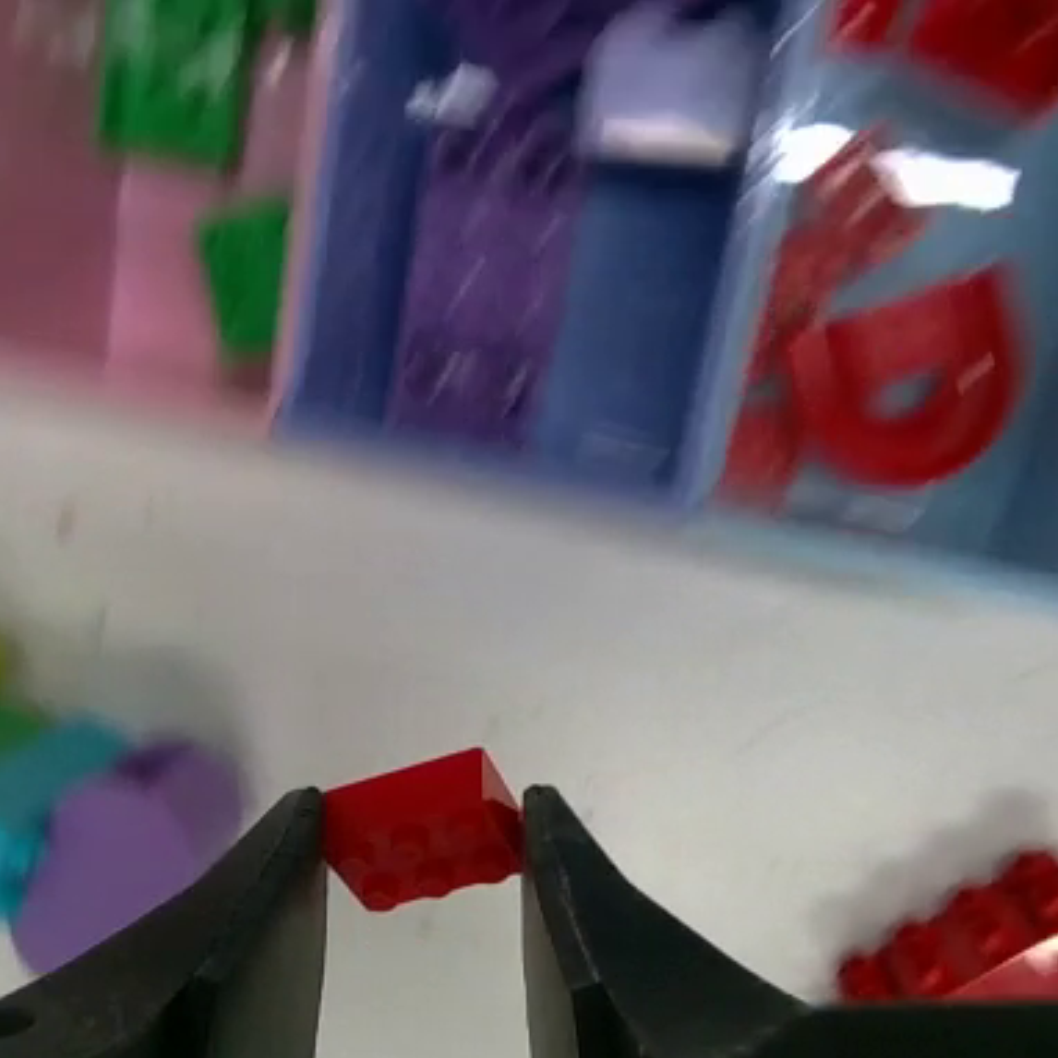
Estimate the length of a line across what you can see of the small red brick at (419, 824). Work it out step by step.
Actual size ≈ 1.7 cm
Endpoints: (403, 767), (440, 895)
Size in the image = √((440 - 403)² + (895 - 767)²) = 133 px
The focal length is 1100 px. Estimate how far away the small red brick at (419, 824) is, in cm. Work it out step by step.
Depth = focal length · actual size / size in the image = 1100 · 1.7 / 133 = 14.1 cm
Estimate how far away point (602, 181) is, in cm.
23.5
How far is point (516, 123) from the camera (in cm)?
21.9
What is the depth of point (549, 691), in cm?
27.3
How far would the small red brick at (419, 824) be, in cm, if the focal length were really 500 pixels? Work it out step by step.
Depth = focal length · actual size / size in the image = 500 · 1.7 / 133 = 6.4 cm
